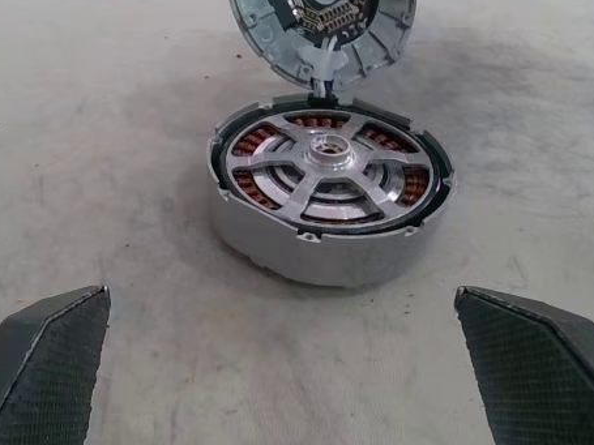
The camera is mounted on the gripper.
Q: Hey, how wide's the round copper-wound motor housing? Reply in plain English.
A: I'd estimate 8.7 cm.
